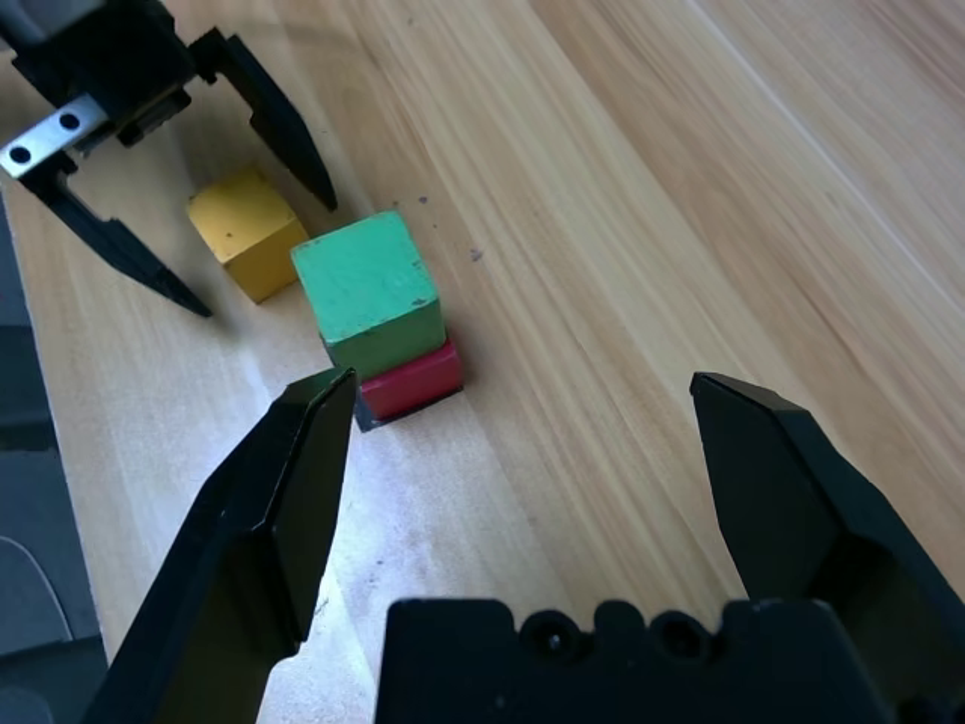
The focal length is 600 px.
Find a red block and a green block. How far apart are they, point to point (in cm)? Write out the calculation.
Red block: at (412, 379), depth ≈ 23.3 cm
Green block: at (365, 281), depth ≈ 20.1 cm
Difference in the image plane ≈ 3.6 cm
Depth difference = 23.3 − 20.1 = 3.2 cm
Total distance = √(difference in the image plane² + depth difference²) = √(3.6² + 3.2²) = 4.8 cm
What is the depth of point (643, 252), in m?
0.290
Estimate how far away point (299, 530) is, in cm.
9.0
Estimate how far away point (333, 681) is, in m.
0.223
